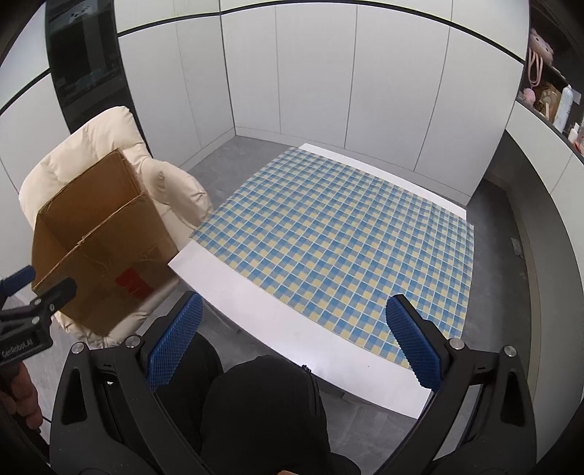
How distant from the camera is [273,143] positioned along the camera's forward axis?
1563mm

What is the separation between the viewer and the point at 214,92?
1.274 meters

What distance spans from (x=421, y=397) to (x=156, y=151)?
150.7 centimetres

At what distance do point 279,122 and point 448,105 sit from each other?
3.587 ft

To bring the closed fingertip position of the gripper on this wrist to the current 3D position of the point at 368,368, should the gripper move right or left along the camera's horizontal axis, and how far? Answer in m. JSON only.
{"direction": "right", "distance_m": 0.116}

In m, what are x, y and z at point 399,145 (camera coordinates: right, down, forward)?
(0.628, -0.496, 1.155)

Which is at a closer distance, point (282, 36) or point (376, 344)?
point (376, 344)

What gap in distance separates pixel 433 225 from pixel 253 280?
1.395ft

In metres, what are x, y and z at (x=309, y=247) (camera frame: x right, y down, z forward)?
(0.032, 0.034, 0.434)

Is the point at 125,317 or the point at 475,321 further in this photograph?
the point at 475,321

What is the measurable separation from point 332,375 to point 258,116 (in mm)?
1595

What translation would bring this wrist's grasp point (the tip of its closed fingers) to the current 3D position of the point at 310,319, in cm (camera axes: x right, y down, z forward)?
(2.8, 10.8, 21.5)

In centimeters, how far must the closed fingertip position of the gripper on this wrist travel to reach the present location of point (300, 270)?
27.6

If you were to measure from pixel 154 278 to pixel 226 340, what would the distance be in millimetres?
445

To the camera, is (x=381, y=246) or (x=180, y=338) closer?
(x=180, y=338)

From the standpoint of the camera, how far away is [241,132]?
1643mm

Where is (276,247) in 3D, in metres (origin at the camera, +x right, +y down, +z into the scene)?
(-0.031, 0.034, 0.435)

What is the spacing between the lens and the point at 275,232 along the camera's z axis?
1.503ft

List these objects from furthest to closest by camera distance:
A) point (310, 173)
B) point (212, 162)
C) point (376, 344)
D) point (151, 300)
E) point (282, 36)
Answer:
point (212, 162) → point (282, 36) → point (310, 173) → point (151, 300) → point (376, 344)

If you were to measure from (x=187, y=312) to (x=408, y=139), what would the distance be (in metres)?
1.351

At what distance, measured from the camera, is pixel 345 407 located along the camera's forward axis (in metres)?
0.605

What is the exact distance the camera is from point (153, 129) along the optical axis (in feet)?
3.285

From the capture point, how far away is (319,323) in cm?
33.9

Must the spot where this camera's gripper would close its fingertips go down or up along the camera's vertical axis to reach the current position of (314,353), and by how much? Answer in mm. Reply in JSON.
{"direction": "down", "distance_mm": 153}

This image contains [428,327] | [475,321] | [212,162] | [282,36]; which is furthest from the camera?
[212,162]

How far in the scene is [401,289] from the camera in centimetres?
37.0

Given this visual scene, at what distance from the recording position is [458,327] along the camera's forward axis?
306 mm
